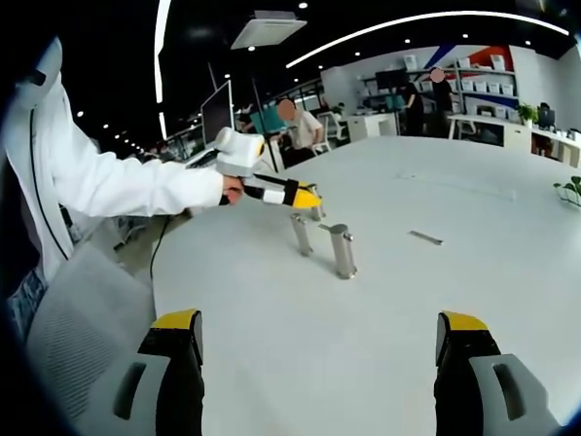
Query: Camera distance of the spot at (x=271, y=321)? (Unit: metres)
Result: ~0.203 metres
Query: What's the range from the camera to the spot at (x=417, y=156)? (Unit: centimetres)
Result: ~56.3 centimetres
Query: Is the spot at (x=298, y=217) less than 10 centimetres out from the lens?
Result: no
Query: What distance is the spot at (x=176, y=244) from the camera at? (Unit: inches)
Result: ~18.2 inches
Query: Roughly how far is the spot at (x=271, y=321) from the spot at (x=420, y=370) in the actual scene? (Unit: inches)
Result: ~6.2 inches
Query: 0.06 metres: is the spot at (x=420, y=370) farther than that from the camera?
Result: yes
